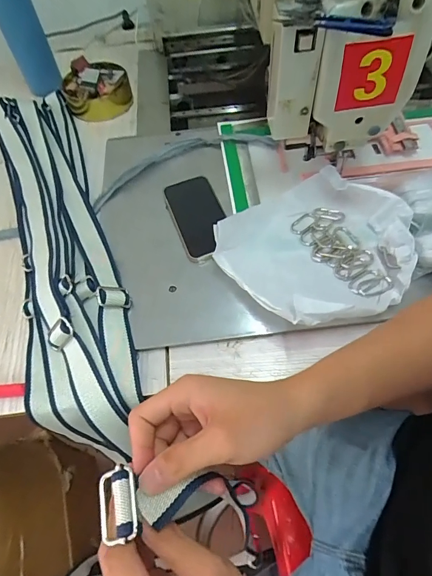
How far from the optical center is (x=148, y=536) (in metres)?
0.26

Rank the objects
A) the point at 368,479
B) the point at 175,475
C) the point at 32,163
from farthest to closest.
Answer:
the point at 32,163 → the point at 368,479 → the point at 175,475

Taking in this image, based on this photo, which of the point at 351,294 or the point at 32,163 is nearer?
the point at 351,294

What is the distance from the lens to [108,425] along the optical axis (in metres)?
0.42

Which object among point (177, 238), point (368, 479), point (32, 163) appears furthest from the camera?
point (32, 163)

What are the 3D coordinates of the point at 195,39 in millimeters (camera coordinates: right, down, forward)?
(-36, -447, 683)

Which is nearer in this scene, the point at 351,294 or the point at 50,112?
the point at 351,294

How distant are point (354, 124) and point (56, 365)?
454mm

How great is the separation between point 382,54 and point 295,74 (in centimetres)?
8.6

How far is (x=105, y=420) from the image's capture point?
42.1 cm

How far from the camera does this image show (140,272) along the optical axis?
0.51 metres

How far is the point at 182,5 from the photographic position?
74.0cm

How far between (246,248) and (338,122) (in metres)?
0.18

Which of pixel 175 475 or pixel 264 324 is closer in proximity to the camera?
pixel 175 475

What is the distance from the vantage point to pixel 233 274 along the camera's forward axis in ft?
1.52

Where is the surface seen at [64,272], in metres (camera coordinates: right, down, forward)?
(-0.192, -0.020, 0.476)

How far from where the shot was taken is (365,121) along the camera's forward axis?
43.7cm

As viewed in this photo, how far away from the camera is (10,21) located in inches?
25.33

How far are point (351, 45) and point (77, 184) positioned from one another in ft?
1.38

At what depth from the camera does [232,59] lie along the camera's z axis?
0.72 metres

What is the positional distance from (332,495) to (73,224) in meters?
0.50

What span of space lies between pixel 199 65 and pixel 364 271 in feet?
1.76

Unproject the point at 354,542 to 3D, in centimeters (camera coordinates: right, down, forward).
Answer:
(15.2, 28.0, 40.2)
